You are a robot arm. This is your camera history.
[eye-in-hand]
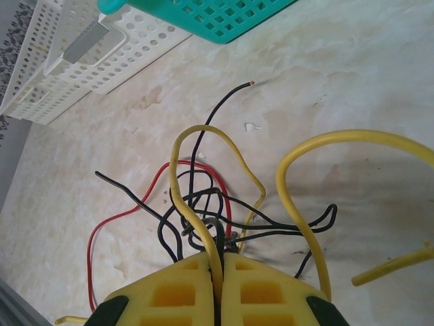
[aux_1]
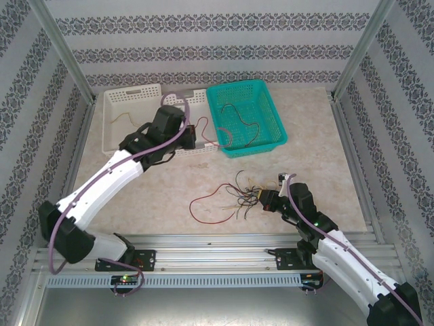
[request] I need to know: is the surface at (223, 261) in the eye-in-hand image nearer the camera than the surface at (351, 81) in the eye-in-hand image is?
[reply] yes
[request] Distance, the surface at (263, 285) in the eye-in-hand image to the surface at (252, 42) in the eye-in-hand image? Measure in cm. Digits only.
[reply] 21.6
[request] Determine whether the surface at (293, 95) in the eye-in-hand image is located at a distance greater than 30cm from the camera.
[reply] no
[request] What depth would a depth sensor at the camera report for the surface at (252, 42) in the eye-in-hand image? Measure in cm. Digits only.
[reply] 23.4
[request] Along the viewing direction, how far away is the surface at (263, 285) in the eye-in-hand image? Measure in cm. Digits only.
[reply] 7.1
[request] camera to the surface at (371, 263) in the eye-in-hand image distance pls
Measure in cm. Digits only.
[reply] 13.2
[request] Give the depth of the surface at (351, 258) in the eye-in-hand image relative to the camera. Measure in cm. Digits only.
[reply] 13.9
